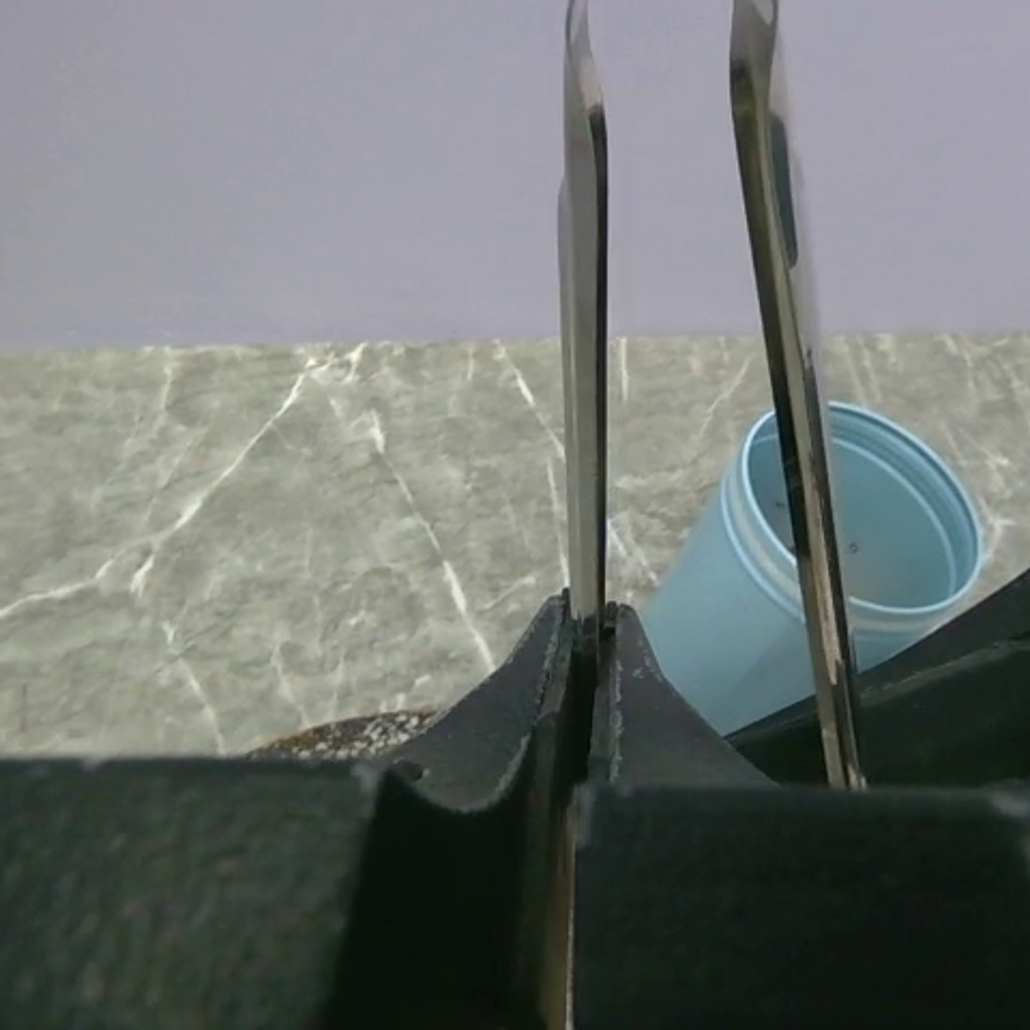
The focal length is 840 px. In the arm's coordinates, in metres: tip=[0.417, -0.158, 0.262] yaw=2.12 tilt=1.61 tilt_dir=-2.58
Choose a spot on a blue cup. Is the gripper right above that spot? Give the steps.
Blue cup: at (726, 616)
Where the gripper would land: (435, 963)
Error right in the picture ~ 0.084 m
Error up in the picture ~ 0.109 m
Picture right, in the arm's axes = (cos(yaw), sin(yaw)) = (cos(2.12), sin(2.12)) = (-0.522, 0.853)
Picture up, in the arm's axes = (-sin(yaw), cos(yaw)) = (-0.853, -0.522)
Move = error right * picture right + error up * picture up = 0.084 * (-0.522, 0.853) + 0.109 * (-0.853, -0.522) = (-0.137, 0.015) m
Goal = tip + move = (0.417, -0.158) + (-0.137, 0.015) = (0.280, -0.143) m
Length of the move = sqrt((-0.137)**2 + 0.015**2) = 0.138 m
Lined up (within 0.02 m)? 0.138 >= 0.02, so no
